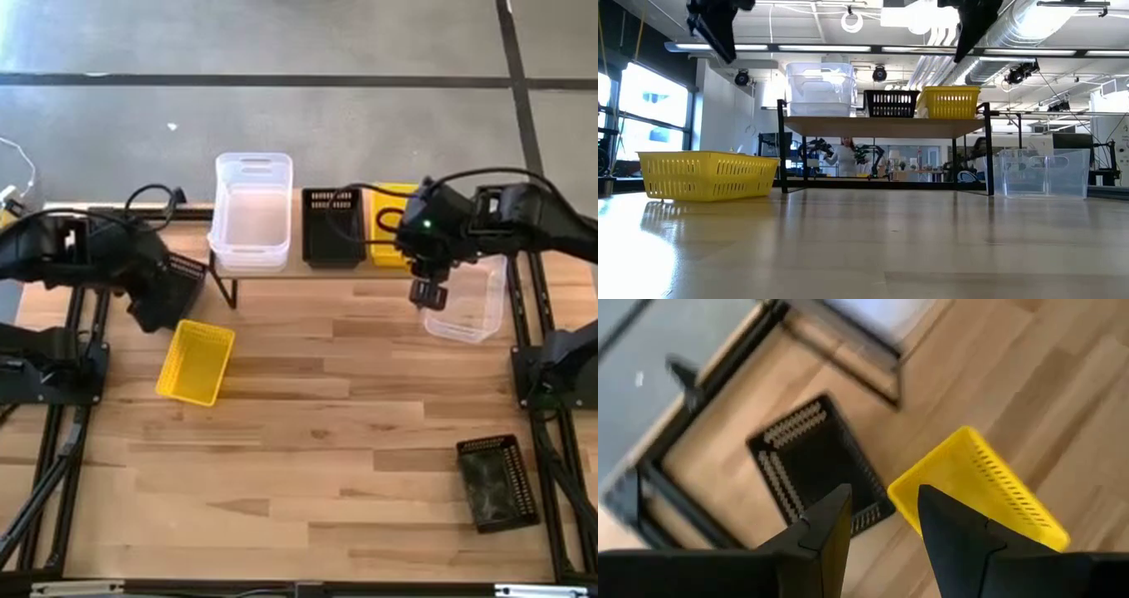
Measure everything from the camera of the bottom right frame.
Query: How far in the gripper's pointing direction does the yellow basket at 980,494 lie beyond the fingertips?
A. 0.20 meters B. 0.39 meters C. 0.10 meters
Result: A
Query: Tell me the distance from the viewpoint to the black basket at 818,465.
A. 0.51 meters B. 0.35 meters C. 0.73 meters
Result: B
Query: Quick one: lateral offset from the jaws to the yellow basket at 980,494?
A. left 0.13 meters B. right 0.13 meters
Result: B
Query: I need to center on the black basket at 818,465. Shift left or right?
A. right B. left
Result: B
